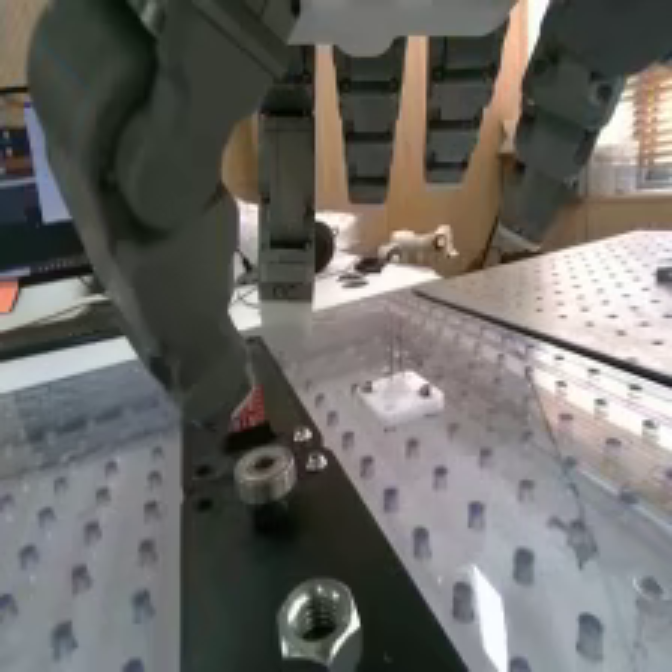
Operator: Can you measure the black plate to the round metal bearing (cm)? Digits only.
Robot: 4.6
Operator: Before the grasp: does the round metal bearing fit within a 5 cm grip aperture?
Robot: yes
Operator: ok so the hex nut and the black plate, which one is further away from the camera in this shot
Robot: black plate
